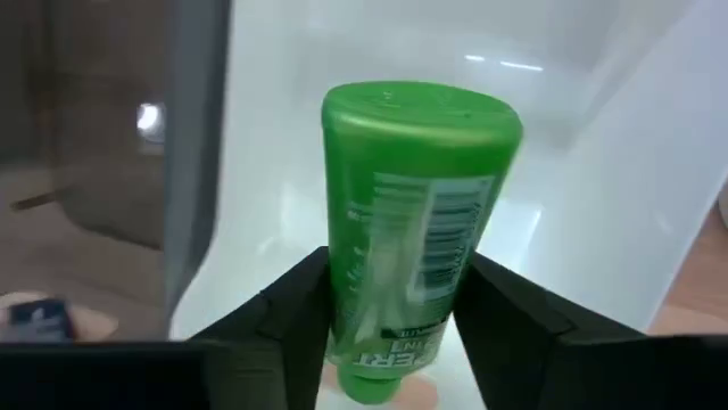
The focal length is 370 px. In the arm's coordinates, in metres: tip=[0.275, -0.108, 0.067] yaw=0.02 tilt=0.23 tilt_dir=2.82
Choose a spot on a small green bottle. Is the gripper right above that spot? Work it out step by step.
Small green bottle: pixel (415, 216)
Going straight down, the gripper lands at: (398, 266)
Error right in the picture ≈ 0.007 m
Error up in the picture ≈ 0.028 m
Picture right, in the arm's axes = (cos(yaw), sin(yaw)) = (cos(0.02), sin(0.02)) = (1.000, 0.020)
Picture up, in the arm's axes = (-sin(yaw), cos(yaw)) = (-0.020, 1.000)
Move = error right · picture right + error up · picture up = 0.007 · (1.000, 0.020) + 0.028 · (-0.020, 1.000) = (0.006, 0.028) m
New position = tip + move = (0.275, -0.108) + (0.006, 0.028) = (0.281, -0.080) m
Length of the move = √(0.006² + 0.028²) = 0.029 m
Lined up (within 0.02 m)? 0.029 ≥ 0.02, so no
